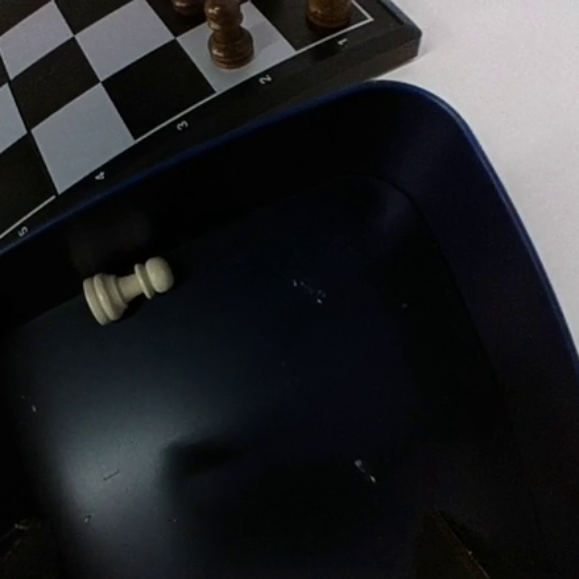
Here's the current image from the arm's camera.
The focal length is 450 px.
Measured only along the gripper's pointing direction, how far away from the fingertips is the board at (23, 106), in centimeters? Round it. 11 cm ahead.
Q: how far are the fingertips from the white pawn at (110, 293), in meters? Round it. Close to 0.08 m.
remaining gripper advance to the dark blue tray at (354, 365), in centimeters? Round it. The dark blue tray at (354, 365) is 6 cm ahead.
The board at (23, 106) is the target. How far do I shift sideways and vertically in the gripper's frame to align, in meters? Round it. In gripper coordinates, pointing the fingers straight at the board at (23, 106) calls for a shift of 0.08 m left and 0.09 m up.
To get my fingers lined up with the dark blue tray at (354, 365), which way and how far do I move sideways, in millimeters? Roughly 38 mm right.
